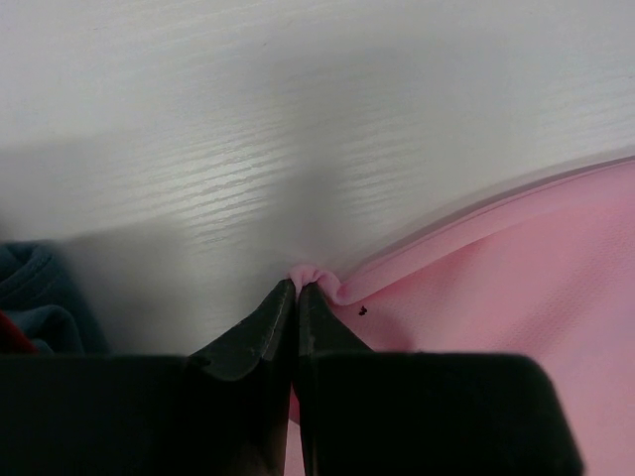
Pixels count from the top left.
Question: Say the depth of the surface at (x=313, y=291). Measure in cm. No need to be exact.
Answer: The surface at (x=313, y=291) sits about 13cm away.

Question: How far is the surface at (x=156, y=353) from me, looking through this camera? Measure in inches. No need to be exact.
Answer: Around 6in.

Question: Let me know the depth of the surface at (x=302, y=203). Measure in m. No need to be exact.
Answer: That's 0.14m.

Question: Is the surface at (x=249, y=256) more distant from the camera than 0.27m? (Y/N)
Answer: N

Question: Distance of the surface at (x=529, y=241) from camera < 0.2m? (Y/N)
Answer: Y

